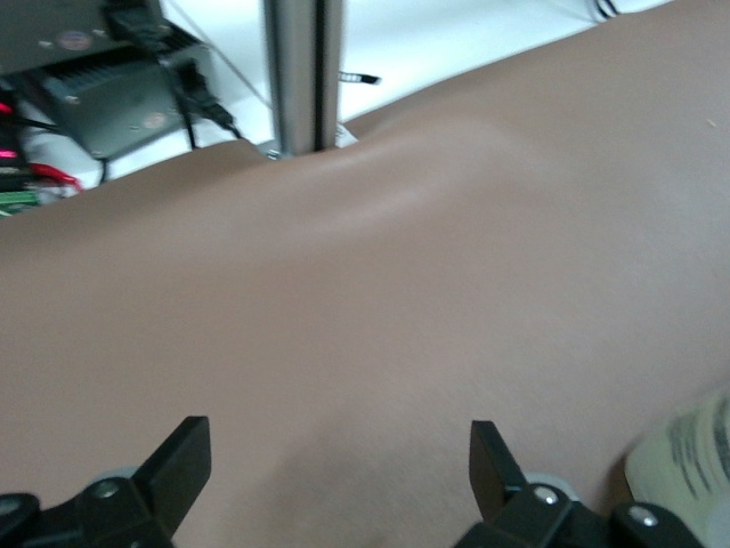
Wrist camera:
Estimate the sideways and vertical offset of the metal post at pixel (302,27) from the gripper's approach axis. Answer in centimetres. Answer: You'd move 3 centimetres to the left and 20 centimetres up.
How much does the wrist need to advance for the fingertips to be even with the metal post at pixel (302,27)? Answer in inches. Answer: 4 inches forward.
